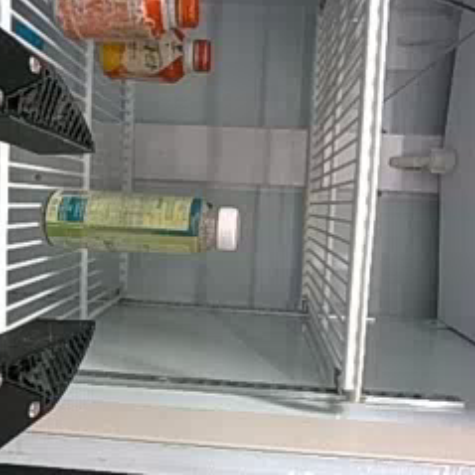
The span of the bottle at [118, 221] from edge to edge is 5.2 cm.
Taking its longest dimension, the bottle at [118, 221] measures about 17.8 cm.
